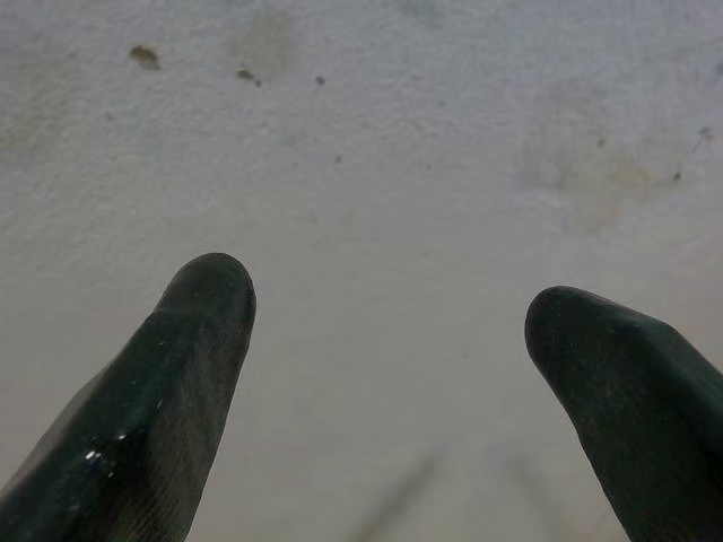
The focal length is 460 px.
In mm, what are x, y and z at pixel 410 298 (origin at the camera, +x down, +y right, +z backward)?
(17, 26, -255)

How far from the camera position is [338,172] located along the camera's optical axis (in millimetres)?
201

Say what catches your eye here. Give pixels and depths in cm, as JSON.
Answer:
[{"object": "wall", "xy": [384, 148], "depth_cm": 20.0}, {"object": "faint brownish stain", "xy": [599, 174], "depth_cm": 24.1}]

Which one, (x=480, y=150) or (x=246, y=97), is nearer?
(x=246, y=97)

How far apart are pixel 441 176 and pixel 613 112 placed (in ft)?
0.298

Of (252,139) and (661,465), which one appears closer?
(661,465)

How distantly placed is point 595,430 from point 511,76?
0.531ft

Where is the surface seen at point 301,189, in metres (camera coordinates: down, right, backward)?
(-0.034, -0.028, -0.201)

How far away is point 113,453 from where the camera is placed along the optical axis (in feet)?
0.178

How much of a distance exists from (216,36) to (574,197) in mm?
190

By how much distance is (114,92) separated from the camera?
0.530 feet

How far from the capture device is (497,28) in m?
0.183

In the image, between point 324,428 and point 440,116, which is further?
point 324,428

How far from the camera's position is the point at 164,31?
0.512ft

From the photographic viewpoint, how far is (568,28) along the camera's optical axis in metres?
0.190

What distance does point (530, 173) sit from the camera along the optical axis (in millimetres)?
229

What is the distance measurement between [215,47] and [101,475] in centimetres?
15.1

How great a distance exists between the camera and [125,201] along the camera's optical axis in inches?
7.24
